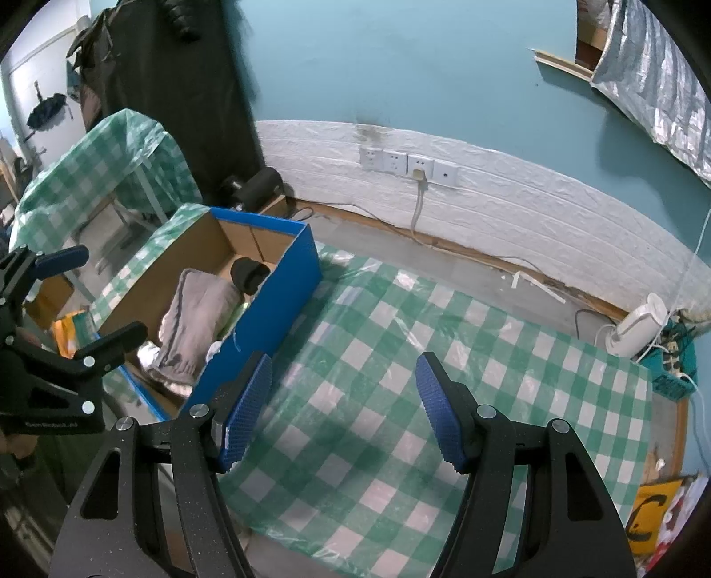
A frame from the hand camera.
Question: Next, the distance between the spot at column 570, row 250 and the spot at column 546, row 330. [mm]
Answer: 573

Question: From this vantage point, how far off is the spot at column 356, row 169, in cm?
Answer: 90.7

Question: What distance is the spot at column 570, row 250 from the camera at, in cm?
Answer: 64.7

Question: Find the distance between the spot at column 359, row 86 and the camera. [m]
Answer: 0.654

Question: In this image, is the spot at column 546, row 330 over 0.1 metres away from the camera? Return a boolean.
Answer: true

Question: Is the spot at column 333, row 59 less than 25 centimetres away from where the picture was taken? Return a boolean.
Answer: false

